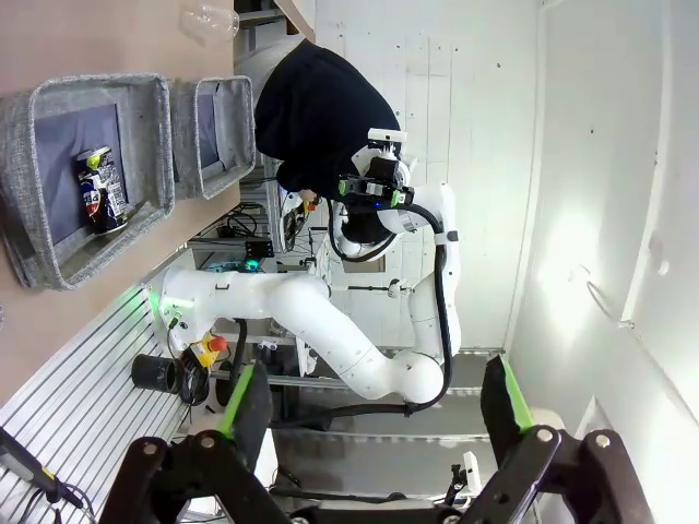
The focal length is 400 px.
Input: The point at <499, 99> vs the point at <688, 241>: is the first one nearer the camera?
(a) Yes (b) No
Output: (b)
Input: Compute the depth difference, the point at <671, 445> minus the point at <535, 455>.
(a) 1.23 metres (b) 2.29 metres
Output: (a)
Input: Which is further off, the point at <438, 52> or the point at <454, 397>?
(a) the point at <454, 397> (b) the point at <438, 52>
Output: (a)
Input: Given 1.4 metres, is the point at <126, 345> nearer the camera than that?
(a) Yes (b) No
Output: (a)
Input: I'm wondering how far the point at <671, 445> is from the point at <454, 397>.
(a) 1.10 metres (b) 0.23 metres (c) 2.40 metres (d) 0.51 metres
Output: (c)
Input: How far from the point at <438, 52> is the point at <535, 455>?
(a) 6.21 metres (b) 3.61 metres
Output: (b)
